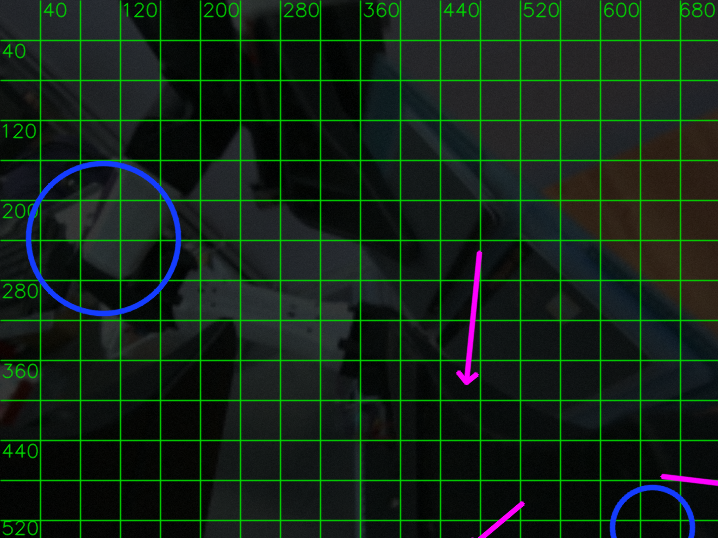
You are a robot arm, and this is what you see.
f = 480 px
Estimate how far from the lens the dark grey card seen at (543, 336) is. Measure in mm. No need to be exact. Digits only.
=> 165
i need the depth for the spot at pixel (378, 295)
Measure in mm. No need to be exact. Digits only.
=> 775
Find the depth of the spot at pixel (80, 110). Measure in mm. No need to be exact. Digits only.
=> 657
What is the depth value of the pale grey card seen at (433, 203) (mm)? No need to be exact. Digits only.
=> 182
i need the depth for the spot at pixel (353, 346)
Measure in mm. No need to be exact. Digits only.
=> 505
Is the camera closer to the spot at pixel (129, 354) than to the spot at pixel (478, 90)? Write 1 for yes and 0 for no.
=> 0
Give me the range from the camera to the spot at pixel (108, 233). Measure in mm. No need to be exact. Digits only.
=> 436
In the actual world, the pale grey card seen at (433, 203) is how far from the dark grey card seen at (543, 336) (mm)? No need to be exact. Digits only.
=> 61
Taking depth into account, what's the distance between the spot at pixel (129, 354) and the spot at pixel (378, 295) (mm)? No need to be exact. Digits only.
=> 547
